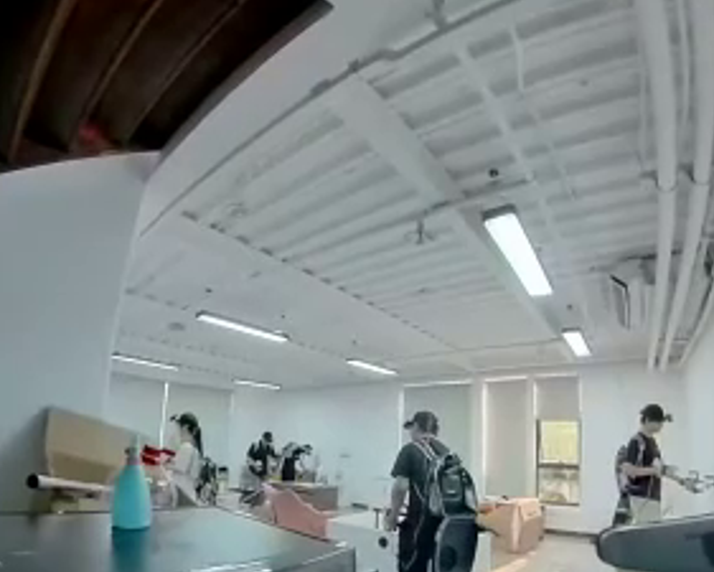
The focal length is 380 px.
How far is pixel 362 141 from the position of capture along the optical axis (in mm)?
2175

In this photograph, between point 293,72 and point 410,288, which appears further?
point 410,288

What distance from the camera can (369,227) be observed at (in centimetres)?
296.9

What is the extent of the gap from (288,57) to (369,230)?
1.666m

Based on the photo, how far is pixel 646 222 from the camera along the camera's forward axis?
2465 millimetres

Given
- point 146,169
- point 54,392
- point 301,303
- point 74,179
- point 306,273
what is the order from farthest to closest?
point 301,303 > point 306,273 > point 146,169 > point 74,179 > point 54,392

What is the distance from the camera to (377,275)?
3.678 m

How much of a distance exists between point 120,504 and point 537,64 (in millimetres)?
2155

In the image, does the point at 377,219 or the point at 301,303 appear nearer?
the point at 377,219

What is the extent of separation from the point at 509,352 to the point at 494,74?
4.355m

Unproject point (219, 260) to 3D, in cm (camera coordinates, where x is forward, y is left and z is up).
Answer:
(327.1, 116.3, 24.8)

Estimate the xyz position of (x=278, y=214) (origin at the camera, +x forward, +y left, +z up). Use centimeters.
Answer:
(285.9, 56.6, 52.8)

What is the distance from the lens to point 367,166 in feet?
7.746

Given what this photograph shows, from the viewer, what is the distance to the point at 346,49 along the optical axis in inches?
55.78

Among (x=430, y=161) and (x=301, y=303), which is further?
(x=301, y=303)

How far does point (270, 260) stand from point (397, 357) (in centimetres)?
269.6

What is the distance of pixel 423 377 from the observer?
549.4 cm

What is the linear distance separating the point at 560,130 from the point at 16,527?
254.9 cm

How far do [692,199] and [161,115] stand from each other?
2.799 metres

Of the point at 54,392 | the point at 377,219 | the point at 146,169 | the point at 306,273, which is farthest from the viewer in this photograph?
the point at 306,273

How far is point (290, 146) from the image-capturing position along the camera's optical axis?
2218mm

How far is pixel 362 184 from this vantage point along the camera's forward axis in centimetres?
252.9

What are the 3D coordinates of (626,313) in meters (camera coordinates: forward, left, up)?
(3.427, -2.693, -0.138)
